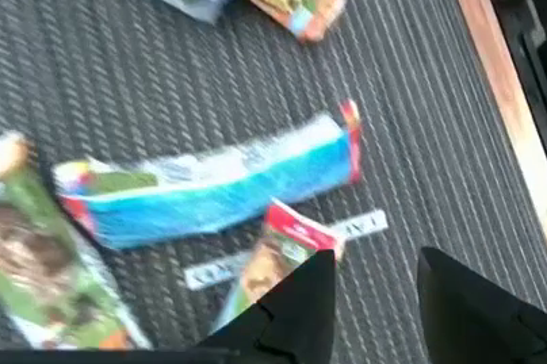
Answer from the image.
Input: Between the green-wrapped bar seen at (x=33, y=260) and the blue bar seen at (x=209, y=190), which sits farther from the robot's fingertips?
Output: green-wrapped bar
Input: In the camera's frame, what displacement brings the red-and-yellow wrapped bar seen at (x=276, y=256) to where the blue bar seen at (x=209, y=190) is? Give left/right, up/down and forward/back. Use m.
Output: left 0.028, then up 0.028, then back 0.002
